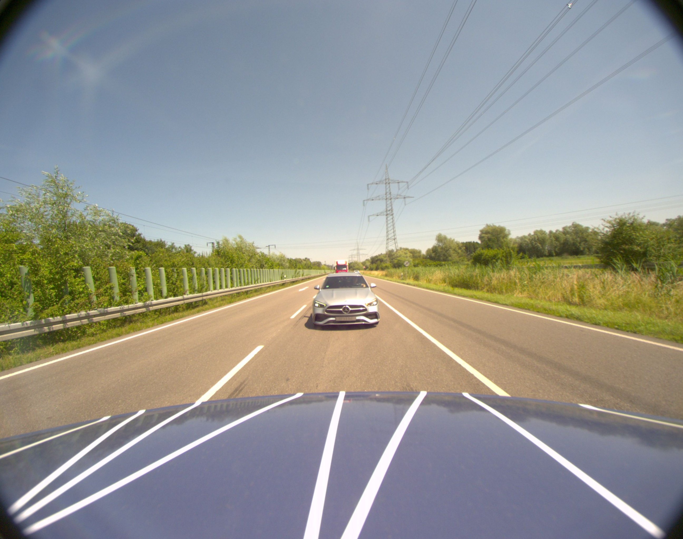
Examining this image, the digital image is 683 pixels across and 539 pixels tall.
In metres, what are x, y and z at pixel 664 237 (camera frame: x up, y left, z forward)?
(1.88, -17.47, 13.01)

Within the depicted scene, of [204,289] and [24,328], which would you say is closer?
[24,328]

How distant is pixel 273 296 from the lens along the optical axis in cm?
1647

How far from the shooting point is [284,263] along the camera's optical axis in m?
41.0

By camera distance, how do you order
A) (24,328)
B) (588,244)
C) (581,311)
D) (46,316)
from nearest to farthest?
(24,328) → (46,316) → (581,311) → (588,244)

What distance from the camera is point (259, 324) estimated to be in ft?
25.5

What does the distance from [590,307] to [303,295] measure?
14.0 meters

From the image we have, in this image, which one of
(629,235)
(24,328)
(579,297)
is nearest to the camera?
(24,328)

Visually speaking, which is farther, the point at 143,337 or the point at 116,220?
the point at 116,220

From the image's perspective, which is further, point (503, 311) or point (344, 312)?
point (503, 311)

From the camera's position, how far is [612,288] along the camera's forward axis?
8.36 m

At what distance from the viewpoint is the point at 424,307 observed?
994 cm

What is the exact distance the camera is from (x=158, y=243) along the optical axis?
52.9 m

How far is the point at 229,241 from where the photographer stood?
2612 cm

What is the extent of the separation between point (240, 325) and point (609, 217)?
66.9 ft

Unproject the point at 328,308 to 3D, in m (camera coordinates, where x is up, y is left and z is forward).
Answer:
(-0.91, 0.35, 6.01)

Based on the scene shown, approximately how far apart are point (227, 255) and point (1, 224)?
11923 mm

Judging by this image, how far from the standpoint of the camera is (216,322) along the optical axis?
335 inches

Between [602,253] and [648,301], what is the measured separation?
37.6 ft

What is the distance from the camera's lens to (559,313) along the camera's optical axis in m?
7.29

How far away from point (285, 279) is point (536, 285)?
22822 millimetres

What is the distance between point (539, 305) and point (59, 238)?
1779 centimetres

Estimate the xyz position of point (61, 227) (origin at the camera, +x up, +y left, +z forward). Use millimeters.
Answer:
(1614, 10138, 8652)
